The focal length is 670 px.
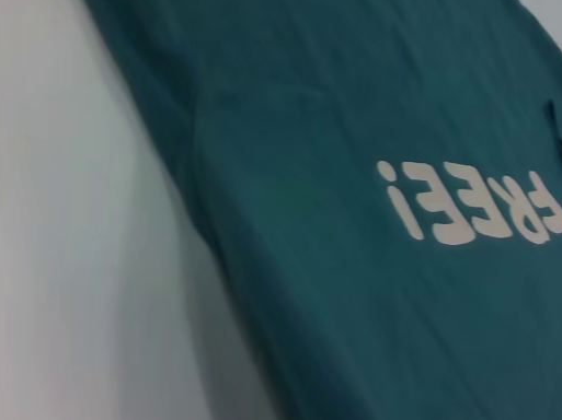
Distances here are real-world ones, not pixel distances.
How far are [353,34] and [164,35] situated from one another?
0.161 meters

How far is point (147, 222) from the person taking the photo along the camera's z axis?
0.847 feet

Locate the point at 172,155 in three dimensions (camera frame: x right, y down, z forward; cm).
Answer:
(-4.6, -2.3, 28.2)

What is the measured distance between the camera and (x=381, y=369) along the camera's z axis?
27.7cm

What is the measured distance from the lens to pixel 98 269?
234 millimetres

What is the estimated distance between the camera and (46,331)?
210 millimetres

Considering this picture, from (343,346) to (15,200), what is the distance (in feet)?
0.435

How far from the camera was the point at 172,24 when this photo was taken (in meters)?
0.333

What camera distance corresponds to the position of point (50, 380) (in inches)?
7.98

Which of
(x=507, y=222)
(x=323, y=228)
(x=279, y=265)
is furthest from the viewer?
(x=507, y=222)

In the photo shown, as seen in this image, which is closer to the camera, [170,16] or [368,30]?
[170,16]

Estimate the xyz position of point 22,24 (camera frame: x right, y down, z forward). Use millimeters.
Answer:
(-108, -78, 278)

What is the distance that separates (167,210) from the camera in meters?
0.268

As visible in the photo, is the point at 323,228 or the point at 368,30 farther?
the point at 368,30

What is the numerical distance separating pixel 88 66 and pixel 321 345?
15.5 centimetres

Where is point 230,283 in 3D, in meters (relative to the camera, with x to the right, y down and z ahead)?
(-0.020, 0.030, 0.265)

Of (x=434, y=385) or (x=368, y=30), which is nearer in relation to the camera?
(x=434, y=385)

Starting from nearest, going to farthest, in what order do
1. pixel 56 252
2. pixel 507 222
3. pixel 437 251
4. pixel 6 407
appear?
pixel 6 407
pixel 56 252
pixel 437 251
pixel 507 222

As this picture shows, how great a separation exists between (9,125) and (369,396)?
16.6 cm

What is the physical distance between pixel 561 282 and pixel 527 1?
0.412 m

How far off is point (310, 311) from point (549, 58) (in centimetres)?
47.2

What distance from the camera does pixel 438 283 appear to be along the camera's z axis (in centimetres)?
33.6

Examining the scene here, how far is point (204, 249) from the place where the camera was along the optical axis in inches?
10.52
